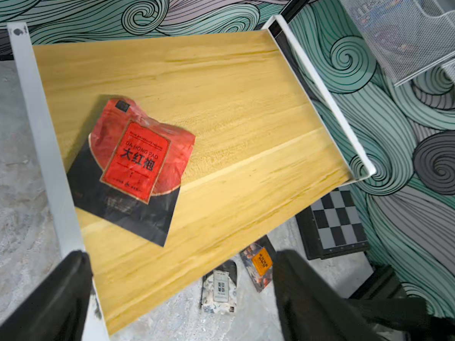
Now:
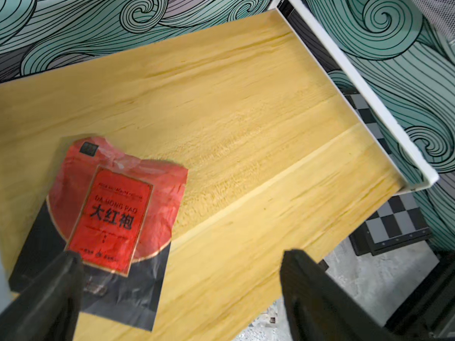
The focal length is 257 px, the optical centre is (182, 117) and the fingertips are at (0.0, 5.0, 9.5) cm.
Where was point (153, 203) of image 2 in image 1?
[170, 154]
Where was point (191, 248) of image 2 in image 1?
[194, 194]
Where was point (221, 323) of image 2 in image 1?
[213, 250]
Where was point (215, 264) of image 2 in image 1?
[212, 208]
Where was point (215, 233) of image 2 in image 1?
[212, 186]
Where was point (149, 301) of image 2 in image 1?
[162, 225]
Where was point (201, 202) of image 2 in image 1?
[203, 162]
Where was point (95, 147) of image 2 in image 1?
[127, 105]
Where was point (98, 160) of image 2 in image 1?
[130, 115]
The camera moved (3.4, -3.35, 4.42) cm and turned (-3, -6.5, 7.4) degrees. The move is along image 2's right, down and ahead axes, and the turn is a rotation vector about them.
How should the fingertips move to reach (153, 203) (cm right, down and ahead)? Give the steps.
Same point in image 1: (170, 154)
Lens distortion: small
Corrected for the turn = (170, 154) rotated by (3, 6.5, -7.4) degrees = (203, 140)
Disparity in y = 140 - 203 = -63 px
Pixels from centre = 140 - 117 = 23 px
Depth = (focal length * move down - pixels from centre * move ahead) / disparity = (257 * (-3.35) - 23 * 4.42) / (-63) = (-860.95 - 101.66) / (-63) = -962.61 / (-63) = 15.3 cm
Right of the camera ~ -1.8 cm
Down from the camera ~ 4.8 cm
From the fingertips = (right, down, depth) - fingertips = (-1.8, 4.8, 15.3) - (0.0, 5.0, 9.5) = (-1.8, -0.2, 5.8) cm
Between the fingers? no
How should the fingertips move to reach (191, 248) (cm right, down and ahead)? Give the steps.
Same point in image 1: (194, 194)
Lens distortion: small
Corrected for the turn = (194, 194) rotated by (3, 6.5, -7.4) degrees = (232, 176)
Disparity in y = 176 - 248 = -72 px
Pixels from centre = 176 - 117 = 59 px
Depth = (focal length * move down - pixels from centre * move ahead) / disparity = (257 * (-3.35) - 59 * 4.42) / (-72) = (-860.95 - 260.78) / (-72) = -1121.73 / (-72) = 15.6 cm
Right of the camera ~ 0.5 cm
Down from the camera ~ 7.5 cm
From the fingertips = (right, down, depth) - fingertips = (0.5, 7.5, 15.6) - (0.0, 5.0, 9.5) = (0.5, 2.5, 6.1) cm
Between the fingers? no
